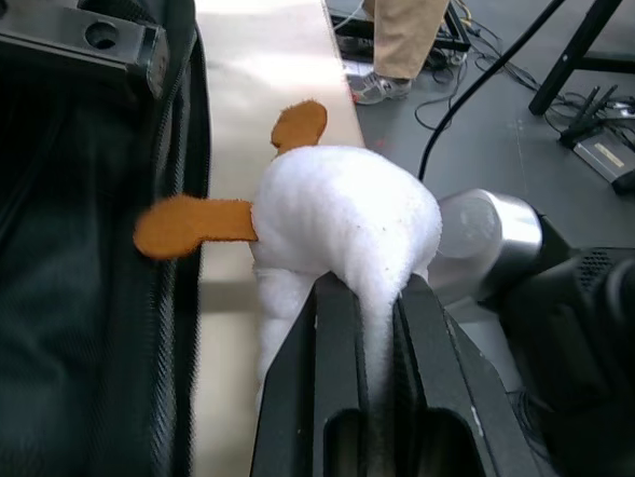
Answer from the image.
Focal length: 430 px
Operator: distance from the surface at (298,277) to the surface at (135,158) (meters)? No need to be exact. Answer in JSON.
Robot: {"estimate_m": 0.07}
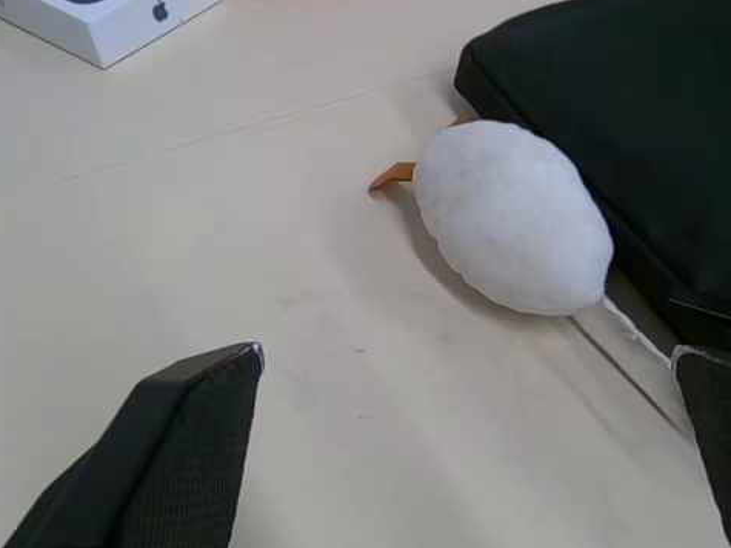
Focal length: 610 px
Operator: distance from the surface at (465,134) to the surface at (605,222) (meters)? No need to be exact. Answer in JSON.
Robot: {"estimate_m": 0.06}
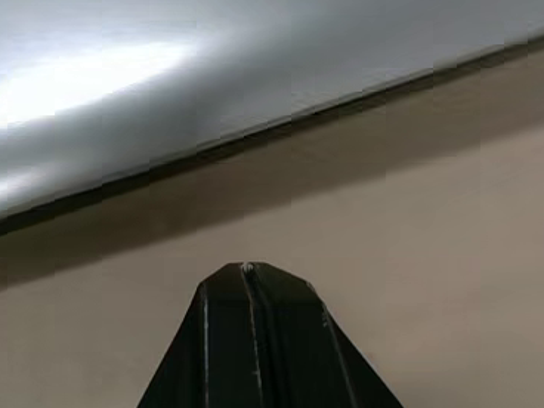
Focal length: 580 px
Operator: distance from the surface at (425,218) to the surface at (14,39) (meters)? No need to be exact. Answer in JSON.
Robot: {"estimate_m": 0.07}
